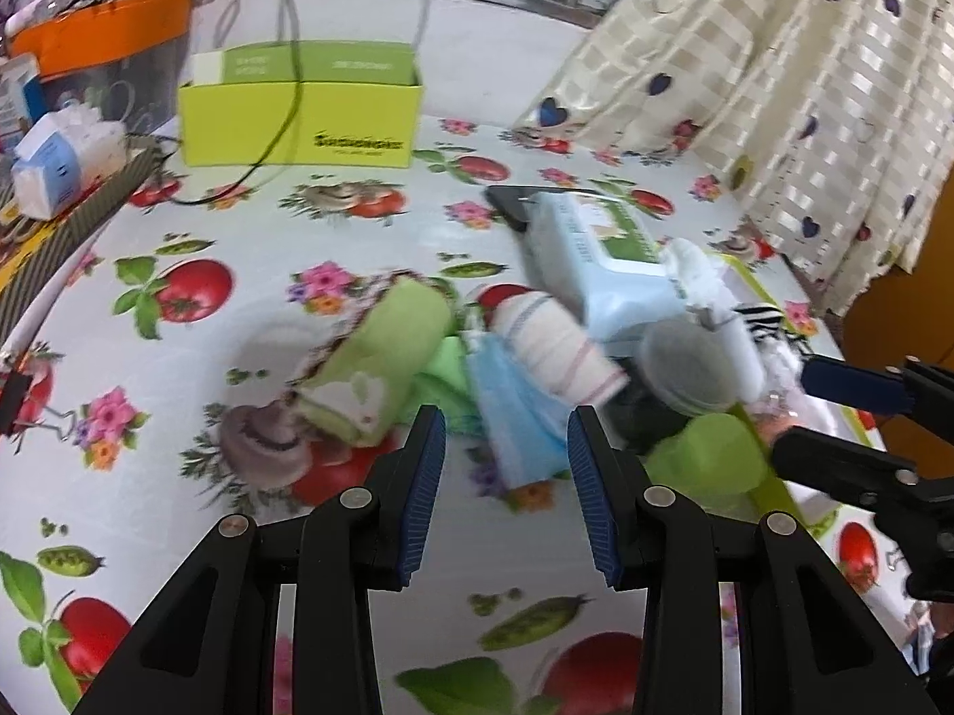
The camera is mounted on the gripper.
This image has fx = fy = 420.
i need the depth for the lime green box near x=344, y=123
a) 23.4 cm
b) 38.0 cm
b)
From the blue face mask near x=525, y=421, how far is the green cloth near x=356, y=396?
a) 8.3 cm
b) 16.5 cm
a)
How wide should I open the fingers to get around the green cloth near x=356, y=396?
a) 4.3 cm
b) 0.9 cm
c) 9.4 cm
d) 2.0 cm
a)
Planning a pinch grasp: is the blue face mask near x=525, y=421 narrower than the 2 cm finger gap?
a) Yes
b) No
b)
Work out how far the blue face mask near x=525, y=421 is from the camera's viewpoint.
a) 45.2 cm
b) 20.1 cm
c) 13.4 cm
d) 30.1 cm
b)
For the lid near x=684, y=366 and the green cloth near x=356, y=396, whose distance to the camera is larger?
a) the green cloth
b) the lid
b)
